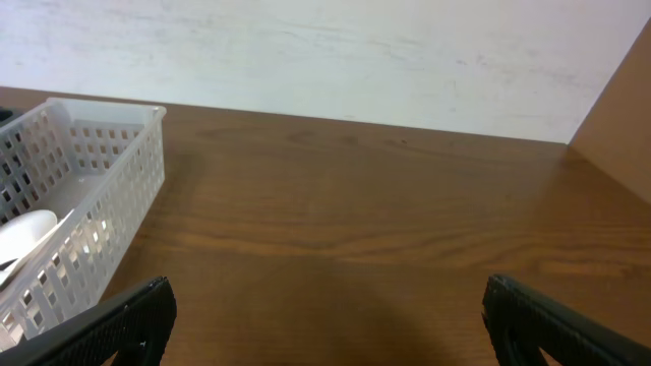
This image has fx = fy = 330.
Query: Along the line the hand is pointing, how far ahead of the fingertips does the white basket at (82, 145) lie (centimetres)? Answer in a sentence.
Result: The gripper's remaining advance to be level with the white basket at (82, 145) is 28.0 centimetres.
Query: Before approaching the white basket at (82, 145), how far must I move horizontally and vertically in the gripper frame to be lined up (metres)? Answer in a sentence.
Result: It's 0.273 metres to the left and 0.046 metres down in the gripper's frame.
